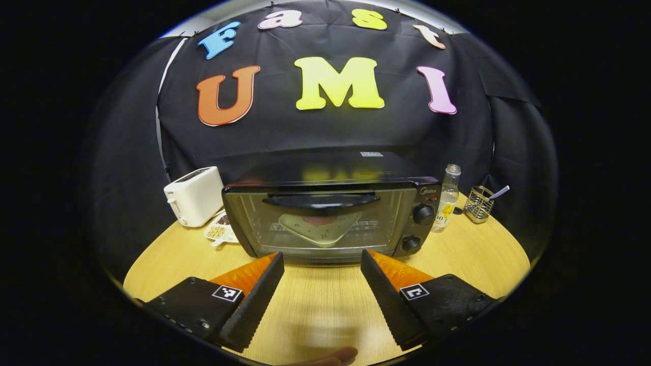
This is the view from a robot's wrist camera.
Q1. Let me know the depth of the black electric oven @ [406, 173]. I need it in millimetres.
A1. ~206 mm

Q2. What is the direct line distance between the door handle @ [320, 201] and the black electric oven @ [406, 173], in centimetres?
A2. ~12.8 cm

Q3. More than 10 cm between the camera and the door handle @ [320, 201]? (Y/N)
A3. Y

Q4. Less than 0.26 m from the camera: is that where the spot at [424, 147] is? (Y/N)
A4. N

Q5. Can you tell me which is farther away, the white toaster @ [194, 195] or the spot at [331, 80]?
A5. the spot at [331, 80]

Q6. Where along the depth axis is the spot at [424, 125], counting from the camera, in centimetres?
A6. ~51.0 cm

